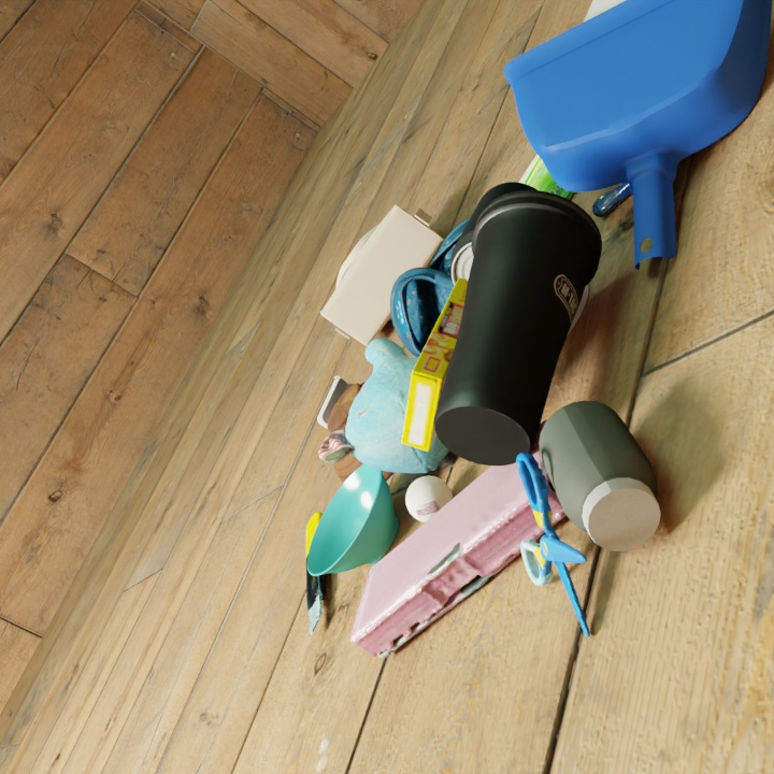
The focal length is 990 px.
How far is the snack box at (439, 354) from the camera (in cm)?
81.9
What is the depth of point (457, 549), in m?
0.738
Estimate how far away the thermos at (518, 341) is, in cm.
75.7
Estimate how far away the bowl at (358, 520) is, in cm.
93.5
